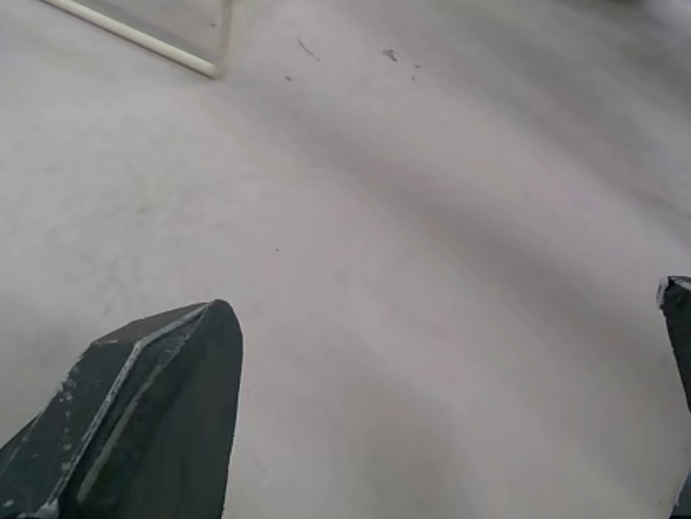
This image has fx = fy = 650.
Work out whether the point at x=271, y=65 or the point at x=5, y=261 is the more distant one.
The point at x=271, y=65

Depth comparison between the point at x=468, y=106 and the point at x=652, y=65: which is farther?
The point at x=652, y=65

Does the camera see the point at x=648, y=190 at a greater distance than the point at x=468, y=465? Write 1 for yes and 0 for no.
1

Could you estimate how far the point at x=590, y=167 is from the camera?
0.239 meters

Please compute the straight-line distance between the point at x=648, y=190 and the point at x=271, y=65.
0.146 meters

